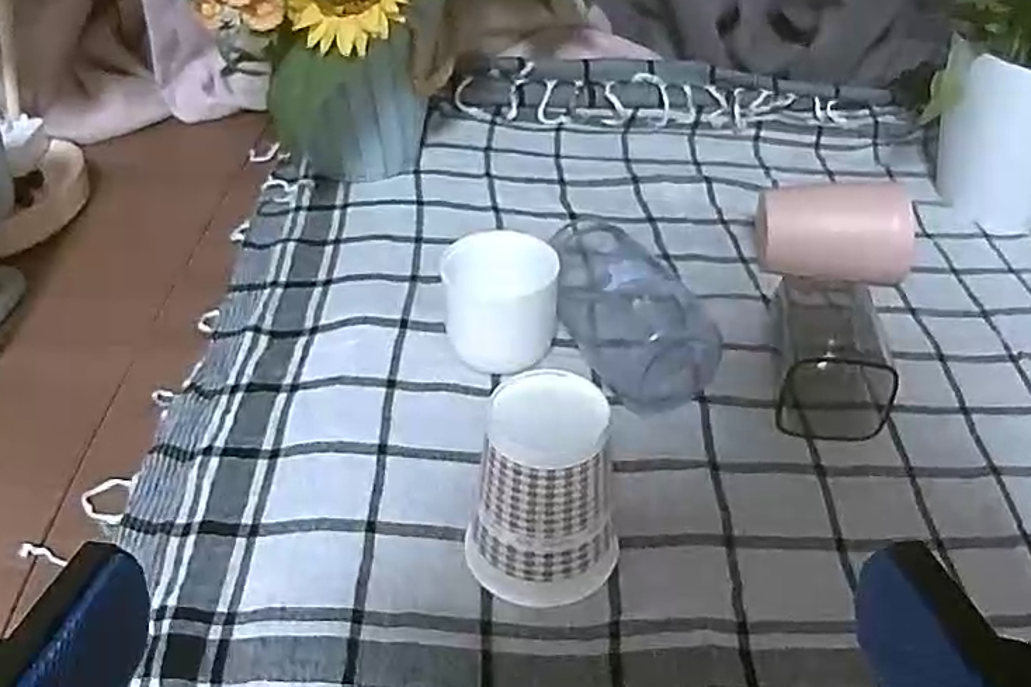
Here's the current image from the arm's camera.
Checking: how far is the pink cup at (x=836, y=229) from my camera right now, in mm? Return JSON.
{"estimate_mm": 567}
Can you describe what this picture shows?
Several cups, some upright and some on their sides, sit on a black and white checked cloth with plants behind them and gripper fingers at the bottom corners.
Identify whichever of the houndstooth paper cup at (x=544, y=489) and the white cup at (x=502, y=299) lies farther from the camera. Return JSON.
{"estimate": "white cup"}
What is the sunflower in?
A ribbed blue-grey vase
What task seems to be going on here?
Picking up or arranging cups
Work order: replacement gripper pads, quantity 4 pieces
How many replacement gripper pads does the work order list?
The work order lists 4 pieces.
